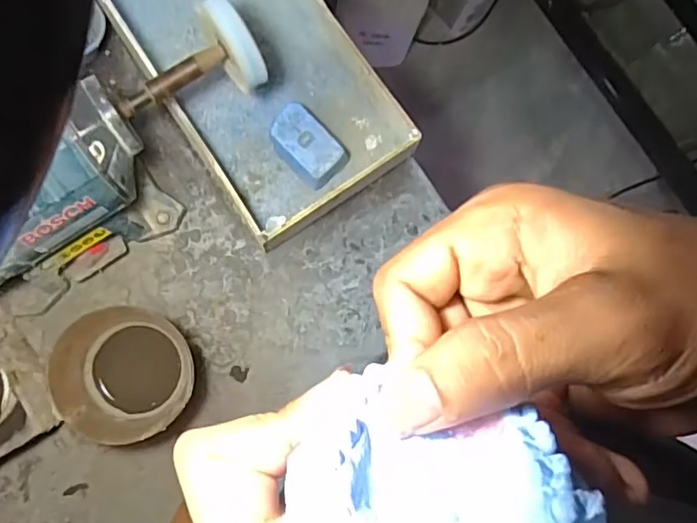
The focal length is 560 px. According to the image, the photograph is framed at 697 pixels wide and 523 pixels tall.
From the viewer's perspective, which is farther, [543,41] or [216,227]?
[543,41]

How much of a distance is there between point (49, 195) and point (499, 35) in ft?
3.889

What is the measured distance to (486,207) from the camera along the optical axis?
7.27 inches

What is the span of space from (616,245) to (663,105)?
1.507m

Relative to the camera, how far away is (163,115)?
0.593m

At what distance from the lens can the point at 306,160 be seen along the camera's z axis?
22.00 inches

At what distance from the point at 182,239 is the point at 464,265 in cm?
45.2

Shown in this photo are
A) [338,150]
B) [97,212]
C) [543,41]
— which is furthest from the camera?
[543,41]

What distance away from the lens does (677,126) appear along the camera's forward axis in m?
1.418

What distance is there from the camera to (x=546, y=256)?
0.560ft

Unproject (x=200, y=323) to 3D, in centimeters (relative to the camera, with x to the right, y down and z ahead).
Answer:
(-15.4, 6.4, 57.8)

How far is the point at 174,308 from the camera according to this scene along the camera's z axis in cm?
57.5

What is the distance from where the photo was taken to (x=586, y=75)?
1.305 meters

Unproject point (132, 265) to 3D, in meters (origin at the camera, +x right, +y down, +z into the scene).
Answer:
(-0.225, 0.004, 0.575)

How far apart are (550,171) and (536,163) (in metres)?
0.040

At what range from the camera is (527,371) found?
0.137 meters

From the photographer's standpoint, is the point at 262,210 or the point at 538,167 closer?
the point at 262,210

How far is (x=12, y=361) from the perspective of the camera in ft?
1.667

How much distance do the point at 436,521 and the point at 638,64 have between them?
5.060 feet

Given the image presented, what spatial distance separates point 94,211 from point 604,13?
1.455 m

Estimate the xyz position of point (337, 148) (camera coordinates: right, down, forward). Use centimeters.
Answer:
(-1.2, -11.3, 56.3)

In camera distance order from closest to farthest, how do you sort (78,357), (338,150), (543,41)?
1. (78,357)
2. (338,150)
3. (543,41)
